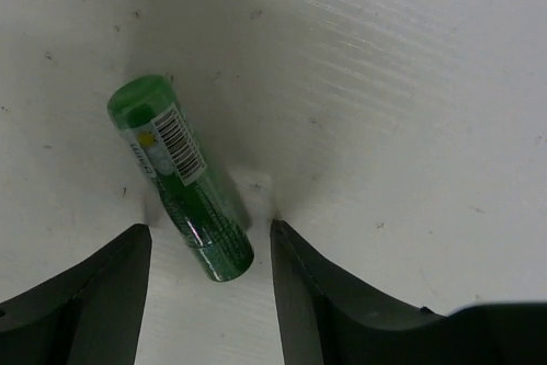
Operator: After exchanging the two side halves of this picture, would the right half contain the green tube?
Robot: yes
Operator: Would the NumPy slice img[:, :img.shape[1] // 2] include the green tube?
Robot: yes
